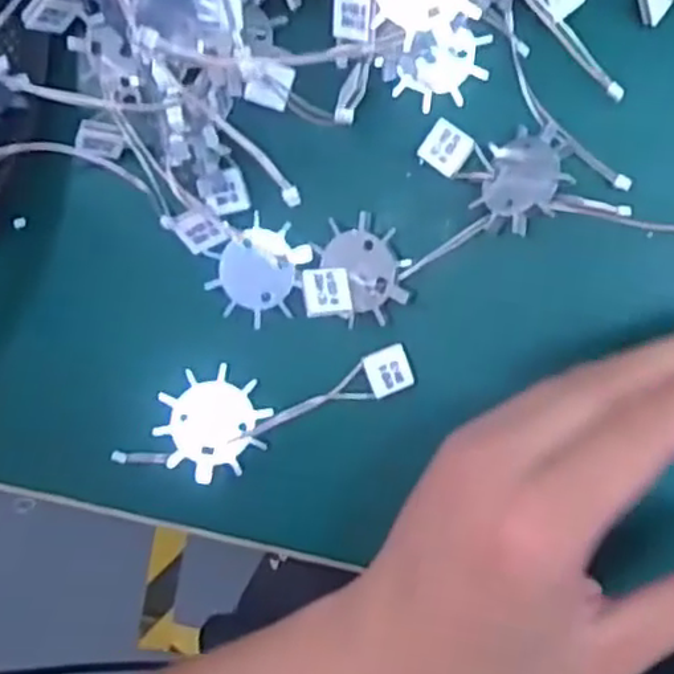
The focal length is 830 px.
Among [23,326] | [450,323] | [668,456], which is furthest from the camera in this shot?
[23,326]

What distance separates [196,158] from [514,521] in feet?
0.544

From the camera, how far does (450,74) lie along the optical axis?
0.948 feet

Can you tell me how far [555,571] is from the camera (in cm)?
22.9

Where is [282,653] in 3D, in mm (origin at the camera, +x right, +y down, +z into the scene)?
(-18, 113, 306)

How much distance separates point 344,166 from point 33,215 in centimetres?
12.3

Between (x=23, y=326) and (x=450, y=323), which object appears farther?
(x=23, y=326)

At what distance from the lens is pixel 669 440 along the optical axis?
227mm

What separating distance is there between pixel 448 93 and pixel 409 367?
10.0cm

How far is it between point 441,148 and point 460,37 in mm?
39

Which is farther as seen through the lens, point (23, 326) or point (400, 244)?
point (23, 326)

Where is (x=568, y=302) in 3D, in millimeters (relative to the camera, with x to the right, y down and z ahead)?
(88, -13, 303)

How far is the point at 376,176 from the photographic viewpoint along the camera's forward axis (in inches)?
11.87

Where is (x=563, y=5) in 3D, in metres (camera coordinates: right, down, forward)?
(0.078, -0.114, 0.274)

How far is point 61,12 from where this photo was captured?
12.16 inches

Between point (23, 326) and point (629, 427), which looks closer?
point (629, 427)

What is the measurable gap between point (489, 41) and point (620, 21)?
4.6 centimetres

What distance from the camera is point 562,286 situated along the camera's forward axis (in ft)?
0.990

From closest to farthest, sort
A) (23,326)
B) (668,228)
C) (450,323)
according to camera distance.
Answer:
(668,228) → (450,323) → (23,326)

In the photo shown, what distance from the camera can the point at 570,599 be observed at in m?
0.232

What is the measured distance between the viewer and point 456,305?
30.6 cm

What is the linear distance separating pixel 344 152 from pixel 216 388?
0.324ft

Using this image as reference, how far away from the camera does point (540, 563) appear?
0.748 feet
